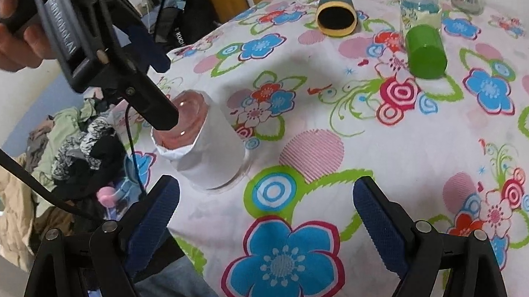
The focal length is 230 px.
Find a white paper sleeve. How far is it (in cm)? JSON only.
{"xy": [212, 148], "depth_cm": 18.2}
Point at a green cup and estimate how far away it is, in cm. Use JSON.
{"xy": [426, 53], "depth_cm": 20.0}
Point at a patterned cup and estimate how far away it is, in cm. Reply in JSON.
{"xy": [418, 12], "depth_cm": 21.9}
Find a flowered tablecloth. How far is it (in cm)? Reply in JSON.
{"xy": [342, 122], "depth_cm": 22.3}
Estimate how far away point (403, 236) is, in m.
0.063
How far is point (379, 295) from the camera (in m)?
0.103
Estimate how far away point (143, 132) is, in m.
0.323
